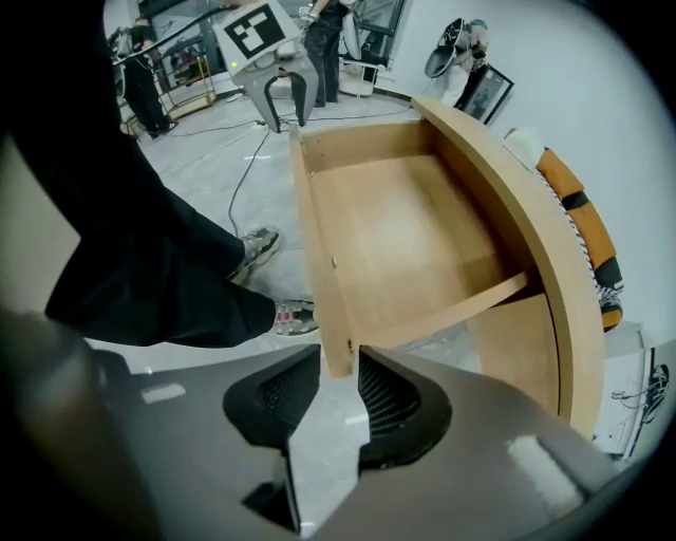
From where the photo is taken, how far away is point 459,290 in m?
0.187

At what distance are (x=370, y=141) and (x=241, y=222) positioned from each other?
0.539m

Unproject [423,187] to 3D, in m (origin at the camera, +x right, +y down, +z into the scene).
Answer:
(0.145, -0.144, 0.246)

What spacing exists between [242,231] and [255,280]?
0.677ft

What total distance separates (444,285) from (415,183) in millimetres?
187

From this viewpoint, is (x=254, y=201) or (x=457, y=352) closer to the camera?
(x=457, y=352)

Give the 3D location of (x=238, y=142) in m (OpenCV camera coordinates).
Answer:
(-0.657, -0.815, 0.757)

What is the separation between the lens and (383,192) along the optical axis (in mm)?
248

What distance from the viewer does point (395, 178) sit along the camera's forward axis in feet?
0.842

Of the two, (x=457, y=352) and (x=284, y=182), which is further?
(x=284, y=182)

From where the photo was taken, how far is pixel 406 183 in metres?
0.251

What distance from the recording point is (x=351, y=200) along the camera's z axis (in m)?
0.249

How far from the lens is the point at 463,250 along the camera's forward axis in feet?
0.619

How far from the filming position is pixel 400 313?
16.3cm

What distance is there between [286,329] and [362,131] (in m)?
0.472

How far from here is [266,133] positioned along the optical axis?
79.8 centimetres

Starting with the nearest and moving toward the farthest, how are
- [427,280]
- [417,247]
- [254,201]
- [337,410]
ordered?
[427,280]
[417,247]
[337,410]
[254,201]

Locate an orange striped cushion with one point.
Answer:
(577, 212)
